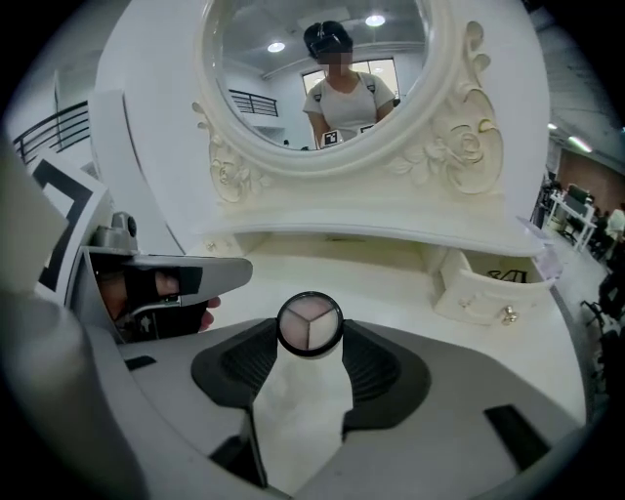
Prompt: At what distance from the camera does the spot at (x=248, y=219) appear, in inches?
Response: ~11.5 in

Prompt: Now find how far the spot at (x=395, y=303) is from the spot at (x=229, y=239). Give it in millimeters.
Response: ~348 mm

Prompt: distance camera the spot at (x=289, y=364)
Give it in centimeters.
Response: ~14.4 cm

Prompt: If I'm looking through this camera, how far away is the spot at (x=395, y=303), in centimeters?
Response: ~18.1 cm

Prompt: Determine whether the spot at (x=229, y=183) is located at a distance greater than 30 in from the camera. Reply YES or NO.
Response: NO

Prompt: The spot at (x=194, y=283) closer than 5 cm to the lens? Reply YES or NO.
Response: NO

